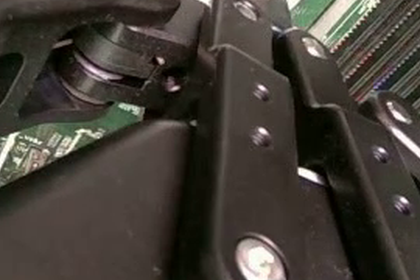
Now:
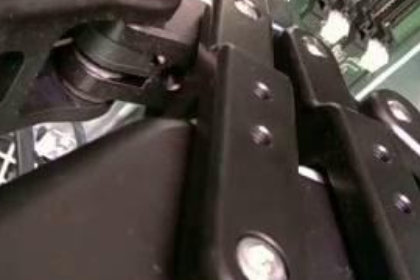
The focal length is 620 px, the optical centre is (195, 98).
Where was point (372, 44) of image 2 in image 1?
hidden
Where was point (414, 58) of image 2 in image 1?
hidden
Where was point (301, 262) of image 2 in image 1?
on the gripper
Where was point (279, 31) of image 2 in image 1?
on the gripper
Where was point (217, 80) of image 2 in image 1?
on the gripper
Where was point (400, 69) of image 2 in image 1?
hidden
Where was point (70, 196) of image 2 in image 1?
on the gripper
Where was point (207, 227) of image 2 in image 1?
on the gripper
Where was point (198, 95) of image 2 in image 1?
on the gripper
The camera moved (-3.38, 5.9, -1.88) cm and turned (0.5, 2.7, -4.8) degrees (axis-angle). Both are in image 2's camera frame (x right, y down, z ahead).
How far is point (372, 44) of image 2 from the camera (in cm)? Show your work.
Match in image 1: hidden, so can't triangulate
Depth by eye ≈ 22.8 cm
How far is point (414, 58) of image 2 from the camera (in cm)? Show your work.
Match in image 1: hidden, so can't triangulate
Depth by eye ≈ 23.5 cm
